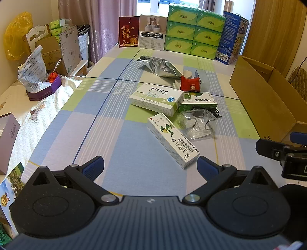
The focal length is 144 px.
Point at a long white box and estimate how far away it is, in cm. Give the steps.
Position in the image: (172, 139)
Endpoints: (164, 146), (180, 131)
Span in the image = sqrt((180 - 164)**2 + (146 - 131)**2) = 22 px
Actual span ~ 4.4 cm
Distance = focal length * actual span / span in the image = 144 * 4.4 / 22 = 28.8 cm
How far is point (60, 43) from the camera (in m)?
0.82
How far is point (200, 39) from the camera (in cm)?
58.0
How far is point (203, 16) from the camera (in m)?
0.48
